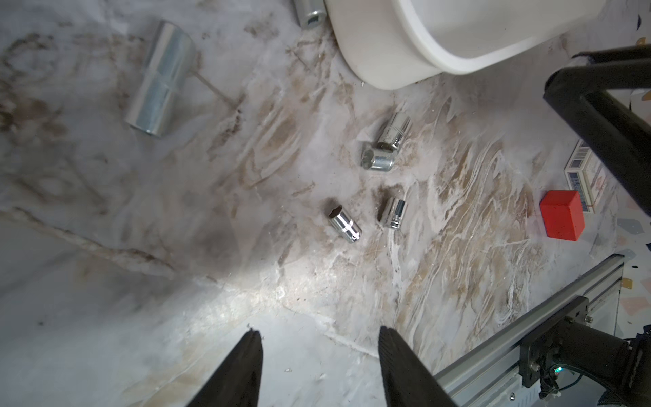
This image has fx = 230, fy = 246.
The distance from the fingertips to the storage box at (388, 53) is 13.7 centimetres.
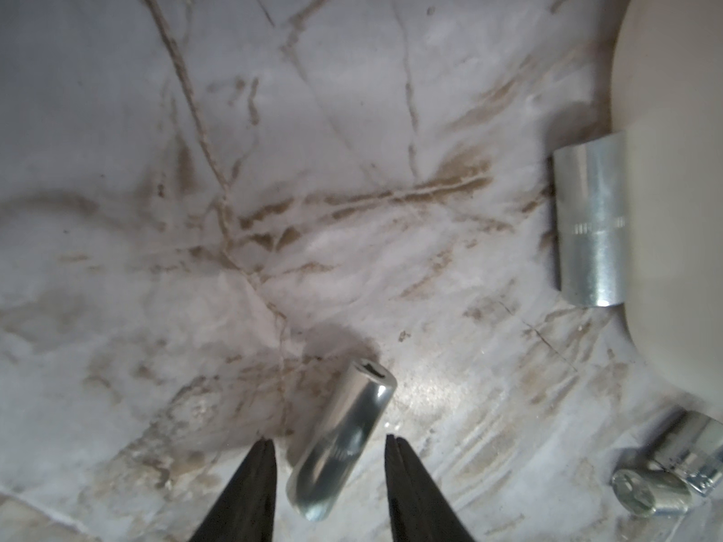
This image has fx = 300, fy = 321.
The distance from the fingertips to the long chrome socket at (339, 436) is 0.7 centimetres.
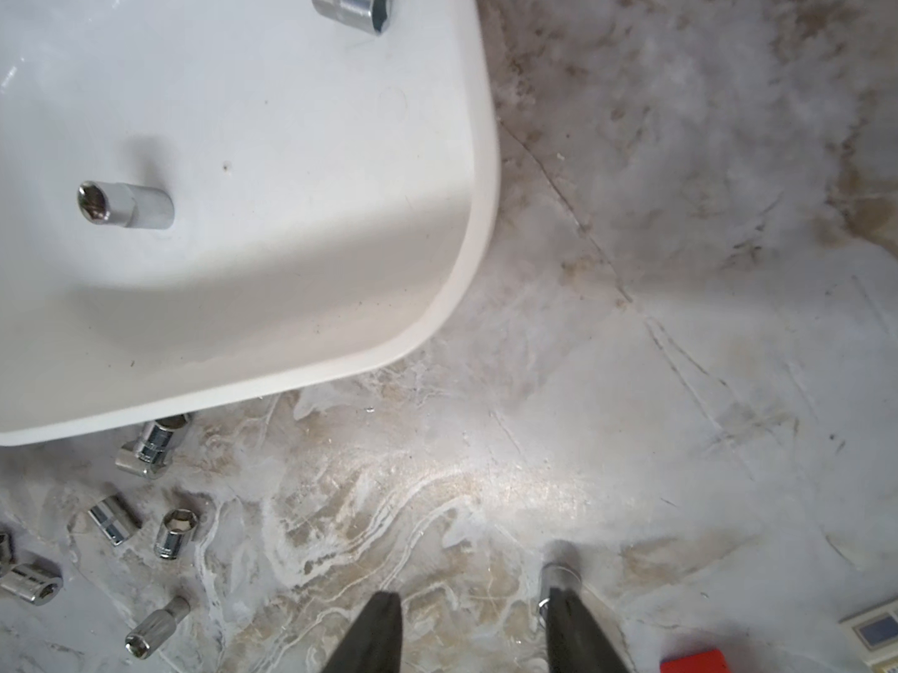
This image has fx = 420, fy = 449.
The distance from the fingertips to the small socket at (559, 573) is 11.2 centimetres.
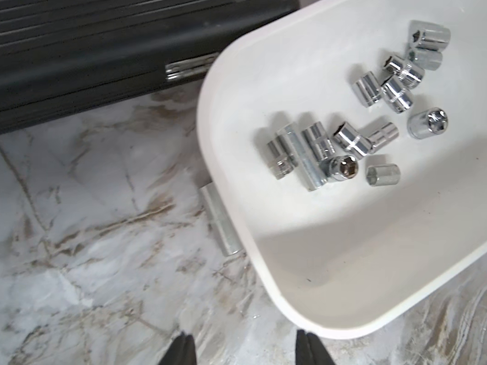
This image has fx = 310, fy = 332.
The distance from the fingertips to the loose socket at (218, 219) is 11.3 centimetres.
